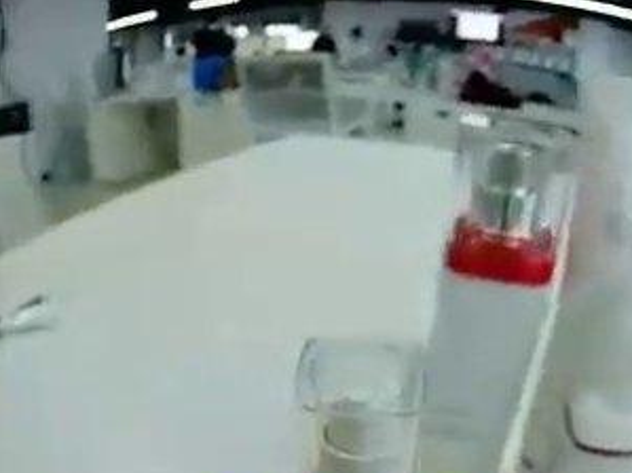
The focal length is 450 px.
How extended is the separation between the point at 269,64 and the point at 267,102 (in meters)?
0.18

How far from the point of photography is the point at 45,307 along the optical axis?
35.0 cm

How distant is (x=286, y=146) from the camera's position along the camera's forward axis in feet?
3.12

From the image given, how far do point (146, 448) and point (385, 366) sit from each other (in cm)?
18.2

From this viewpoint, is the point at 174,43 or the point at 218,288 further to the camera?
the point at 174,43

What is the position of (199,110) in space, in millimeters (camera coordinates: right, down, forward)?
(-737, -799, 2688)

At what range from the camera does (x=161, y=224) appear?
531 millimetres

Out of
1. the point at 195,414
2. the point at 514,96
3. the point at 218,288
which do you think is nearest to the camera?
the point at 195,414

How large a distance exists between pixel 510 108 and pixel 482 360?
2299mm

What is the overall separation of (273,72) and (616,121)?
1.85 m

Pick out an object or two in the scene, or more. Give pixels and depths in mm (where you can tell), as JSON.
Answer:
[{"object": "small clear-capped bottle", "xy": [362, 469]}, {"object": "red collar", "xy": [502, 256], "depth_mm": 130}]

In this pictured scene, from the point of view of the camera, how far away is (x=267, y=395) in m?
0.25

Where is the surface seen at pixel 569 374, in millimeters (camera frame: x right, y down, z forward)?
(78, 42, 118)

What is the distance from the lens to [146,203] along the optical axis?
24.21 inches

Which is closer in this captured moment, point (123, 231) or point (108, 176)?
point (123, 231)

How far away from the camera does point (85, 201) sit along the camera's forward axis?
2.94 meters

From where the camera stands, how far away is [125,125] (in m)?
3.17

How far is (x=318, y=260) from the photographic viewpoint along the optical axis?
0.42 m
